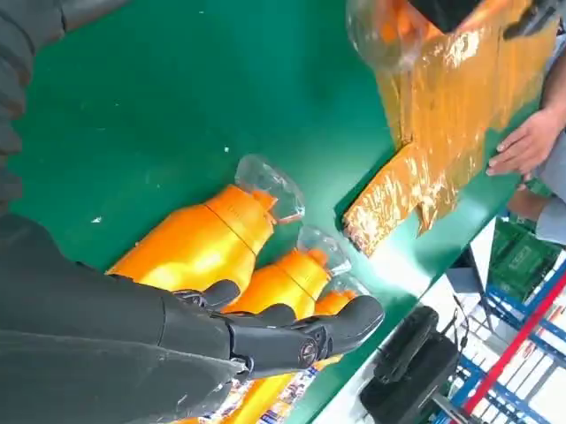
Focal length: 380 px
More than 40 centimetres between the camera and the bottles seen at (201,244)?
No
